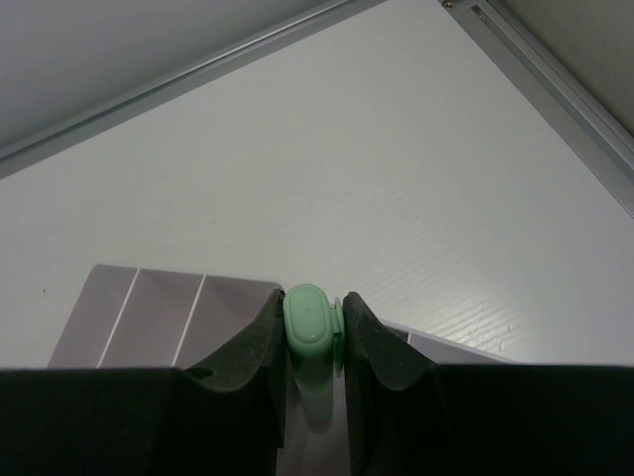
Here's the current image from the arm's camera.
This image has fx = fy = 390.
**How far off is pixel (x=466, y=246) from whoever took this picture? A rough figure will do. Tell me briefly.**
Depth: 292 mm.

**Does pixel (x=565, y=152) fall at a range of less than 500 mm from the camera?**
Yes

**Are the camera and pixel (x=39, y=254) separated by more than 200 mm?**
Yes

